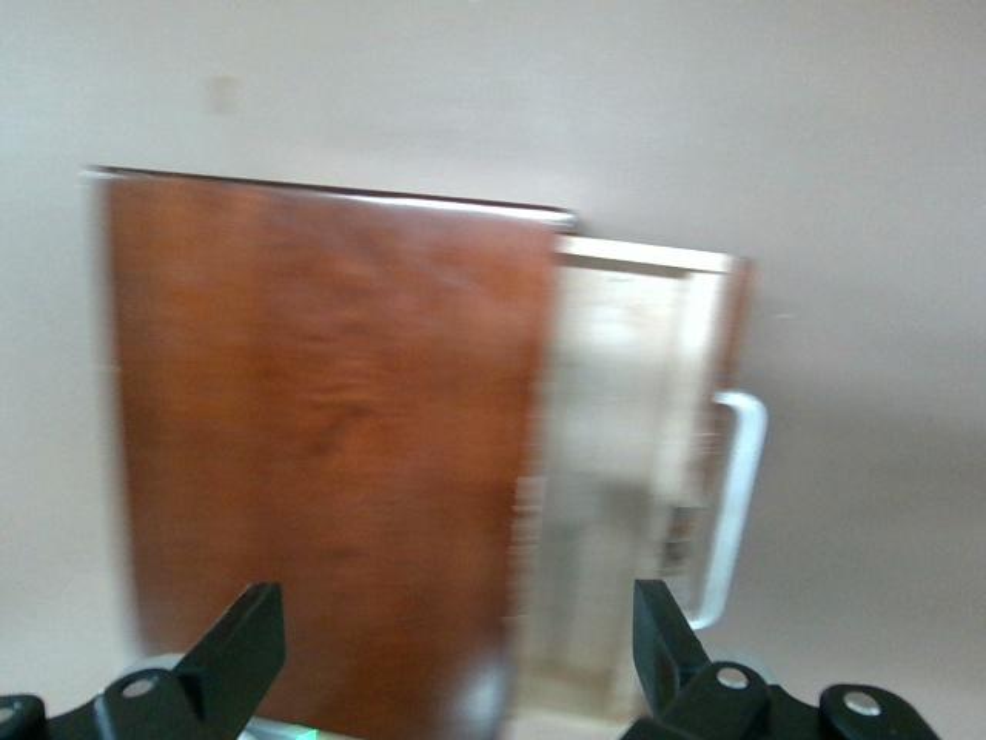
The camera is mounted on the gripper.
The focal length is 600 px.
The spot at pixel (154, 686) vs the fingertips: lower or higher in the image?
Lower
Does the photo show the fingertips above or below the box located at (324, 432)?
Below
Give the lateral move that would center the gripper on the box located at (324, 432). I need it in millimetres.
88 mm left
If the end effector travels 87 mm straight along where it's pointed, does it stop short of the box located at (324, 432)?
Yes
